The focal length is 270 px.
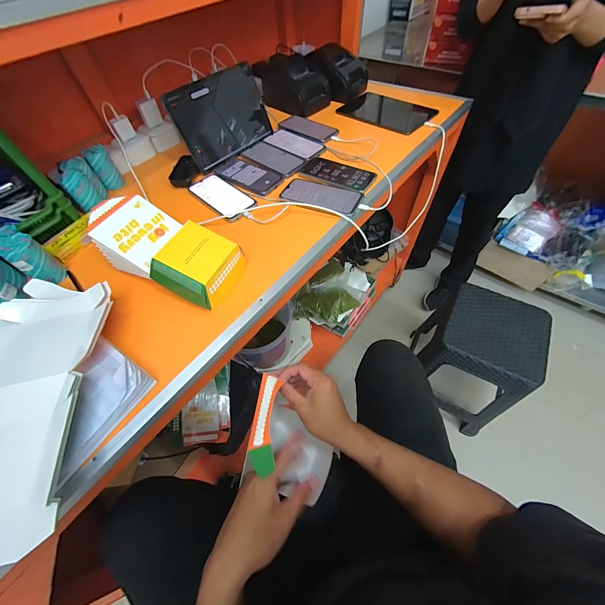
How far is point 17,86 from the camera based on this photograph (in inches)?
24.50

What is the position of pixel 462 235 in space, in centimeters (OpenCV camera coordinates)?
(68.2, -28.4, 114.2)

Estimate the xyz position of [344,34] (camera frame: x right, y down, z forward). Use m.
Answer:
(0.132, -0.849, 0.849)

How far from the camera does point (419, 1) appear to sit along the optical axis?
129.4cm

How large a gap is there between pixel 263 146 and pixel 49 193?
1.548ft

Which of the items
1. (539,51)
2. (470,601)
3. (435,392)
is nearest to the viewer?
(470,601)

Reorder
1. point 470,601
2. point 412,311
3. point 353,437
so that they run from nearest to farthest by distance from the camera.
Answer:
point 470,601 < point 353,437 < point 412,311

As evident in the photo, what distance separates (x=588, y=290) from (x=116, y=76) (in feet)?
6.36

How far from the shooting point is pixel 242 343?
439mm

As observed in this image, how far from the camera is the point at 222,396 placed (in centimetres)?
84.9

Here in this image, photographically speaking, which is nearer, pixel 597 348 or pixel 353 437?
pixel 353 437

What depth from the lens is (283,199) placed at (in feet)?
1.89

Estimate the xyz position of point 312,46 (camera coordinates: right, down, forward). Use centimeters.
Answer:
(3.6, -93.0, 97.4)

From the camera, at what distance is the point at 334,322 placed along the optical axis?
99.9 cm

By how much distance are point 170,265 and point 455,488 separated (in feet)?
1.61

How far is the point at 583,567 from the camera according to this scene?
0.21 m

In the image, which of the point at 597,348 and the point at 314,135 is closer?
the point at 314,135

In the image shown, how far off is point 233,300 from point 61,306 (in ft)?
0.85

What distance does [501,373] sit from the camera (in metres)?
0.75

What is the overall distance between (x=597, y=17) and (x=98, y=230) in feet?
3.64

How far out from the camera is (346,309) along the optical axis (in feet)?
3.41

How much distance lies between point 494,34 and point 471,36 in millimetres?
106

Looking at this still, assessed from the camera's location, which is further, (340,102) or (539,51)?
(340,102)
